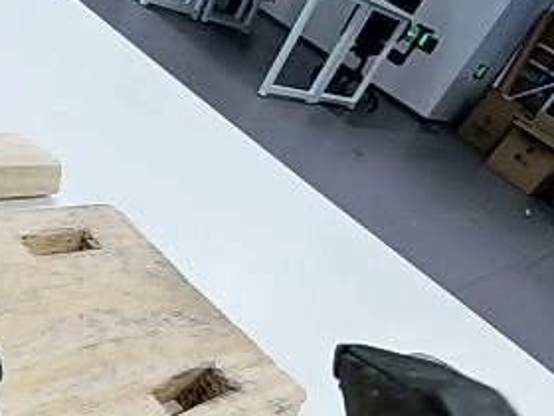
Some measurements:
Input: i need the depth for the spot at (46,363)
(A) 4.6 inches
(B) 7.1 inches
(C) 3.0 inches
Output: B
Input: Give me the depth of the spot at (463,312).
(A) 18.0 inches
(B) 11.6 inches
Output: A
Input: Estimate the distance from the camera to the spot at (173,333).
(A) 69.8 inches
(B) 35.2 inches
(C) 8.9 inches
(D) 17.7 inches
Output: C
Input: The spot at (184,333) is how far from the spot at (463,312)?
(A) 11.2 inches
(B) 5.5 inches
(C) 3.9 inches
(D) 7.9 inches
Output: A
Input: Please compare the spot at (10,335) and the spot at (295,401) and say which is nearer to the camera.
(A) the spot at (295,401)
(B) the spot at (10,335)
Output: B
